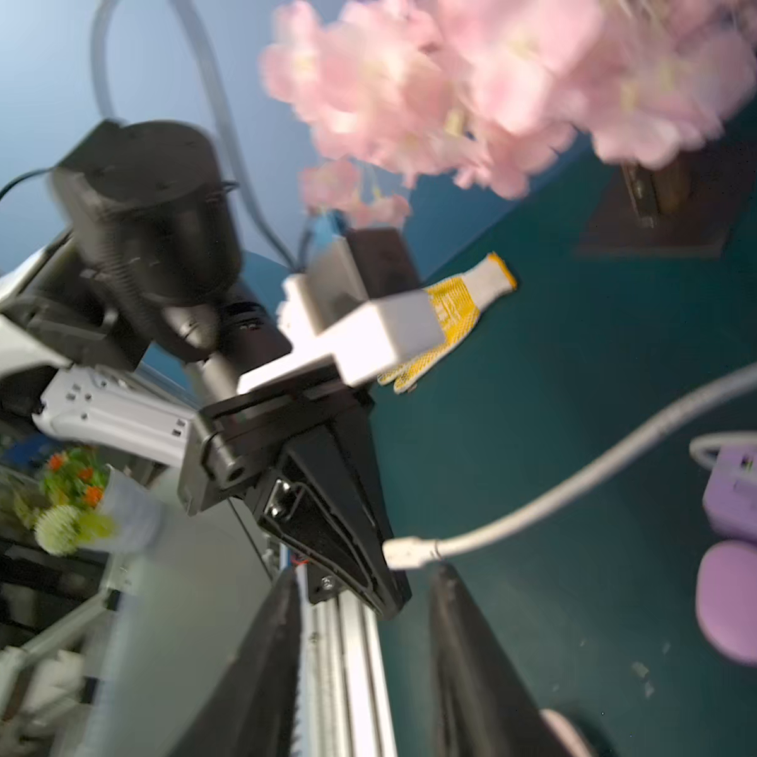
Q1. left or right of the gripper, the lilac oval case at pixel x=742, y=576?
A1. With the gripper as reference, the lilac oval case sits to the right.

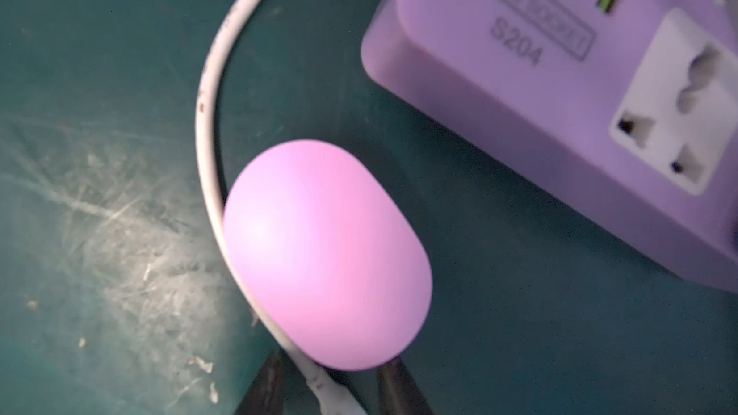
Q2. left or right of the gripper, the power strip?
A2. With the gripper as reference, the power strip sits to the right.

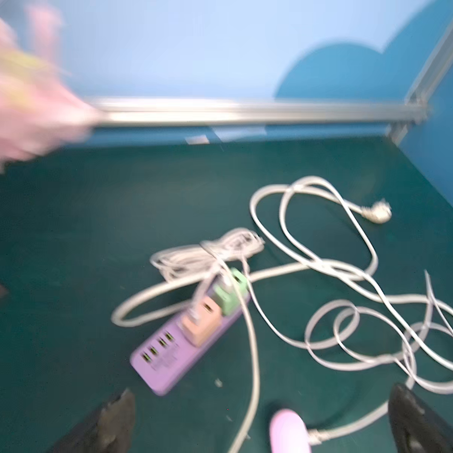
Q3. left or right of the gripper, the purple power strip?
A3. With the gripper as reference, the purple power strip sits to the left.

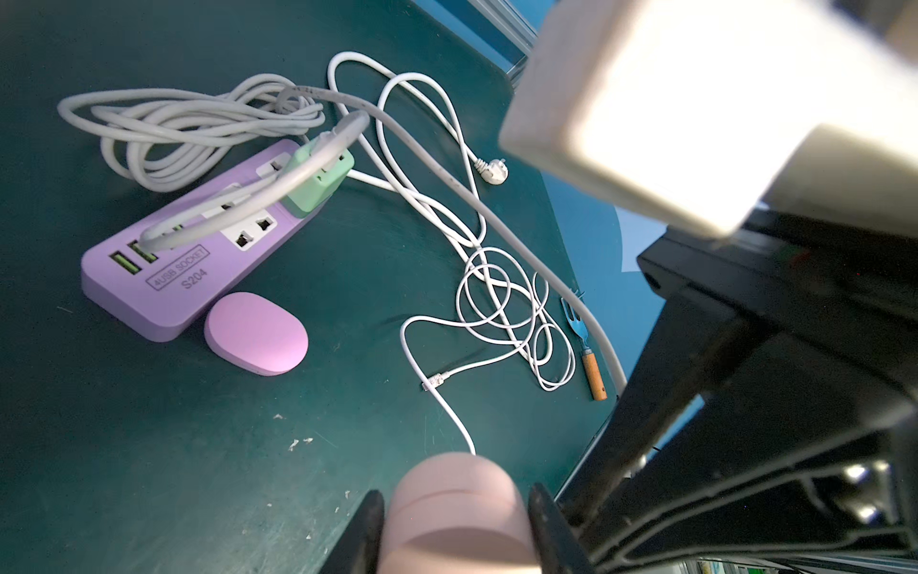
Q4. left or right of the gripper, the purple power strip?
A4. With the gripper as reference, the purple power strip sits to the left.

